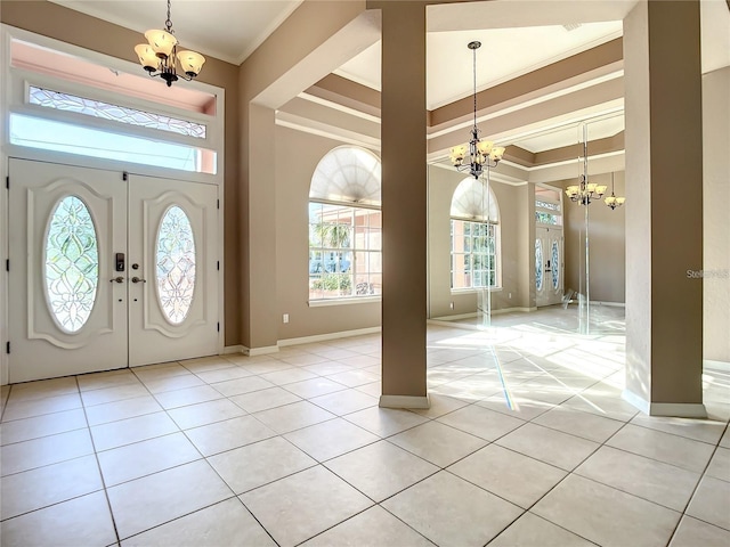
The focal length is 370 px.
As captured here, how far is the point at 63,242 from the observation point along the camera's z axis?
149 inches

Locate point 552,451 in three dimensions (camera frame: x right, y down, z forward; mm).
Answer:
(1153, 1097, 2254)

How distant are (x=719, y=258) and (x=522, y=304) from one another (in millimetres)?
3874

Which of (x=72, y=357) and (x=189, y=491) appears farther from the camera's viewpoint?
(x=72, y=357)

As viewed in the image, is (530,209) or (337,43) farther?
(530,209)

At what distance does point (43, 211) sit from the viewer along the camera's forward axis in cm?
369

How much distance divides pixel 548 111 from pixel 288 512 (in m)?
5.78

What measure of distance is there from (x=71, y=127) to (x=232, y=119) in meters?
1.77

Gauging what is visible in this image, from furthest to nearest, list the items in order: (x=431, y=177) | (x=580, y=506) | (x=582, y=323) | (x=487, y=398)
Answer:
(x=431, y=177), (x=582, y=323), (x=487, y=398), (x=580, y=506)

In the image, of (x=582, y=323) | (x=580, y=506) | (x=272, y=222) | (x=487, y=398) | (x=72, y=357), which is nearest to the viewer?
(x=580, y=506)

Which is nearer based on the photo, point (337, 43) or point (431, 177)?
point (337, 43)

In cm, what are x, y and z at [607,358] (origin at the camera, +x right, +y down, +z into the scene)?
(300, 105, 454)

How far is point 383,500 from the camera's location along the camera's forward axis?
1.78 m

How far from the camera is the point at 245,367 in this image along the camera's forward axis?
13.9 feet

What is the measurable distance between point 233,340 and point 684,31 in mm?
5513

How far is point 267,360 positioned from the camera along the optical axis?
455cm

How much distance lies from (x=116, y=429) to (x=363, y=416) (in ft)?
5.78

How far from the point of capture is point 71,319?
3.83 metres

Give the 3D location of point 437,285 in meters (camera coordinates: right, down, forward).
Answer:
(1.47, 0.24, 7.43)

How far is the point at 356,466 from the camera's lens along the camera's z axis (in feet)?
6.86

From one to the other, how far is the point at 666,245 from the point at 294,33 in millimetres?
4000

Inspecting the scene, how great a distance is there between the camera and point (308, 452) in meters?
2.25

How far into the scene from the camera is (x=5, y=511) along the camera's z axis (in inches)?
67.2
